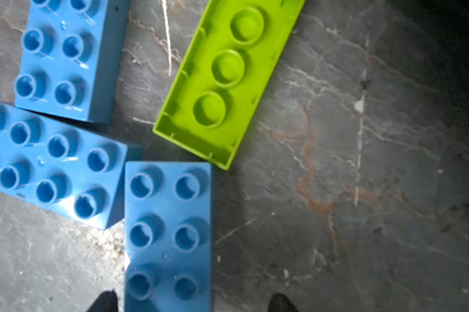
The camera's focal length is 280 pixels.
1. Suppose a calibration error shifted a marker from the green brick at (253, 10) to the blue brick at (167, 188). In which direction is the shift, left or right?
Left
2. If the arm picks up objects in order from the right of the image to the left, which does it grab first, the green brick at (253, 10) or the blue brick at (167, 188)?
The green brick
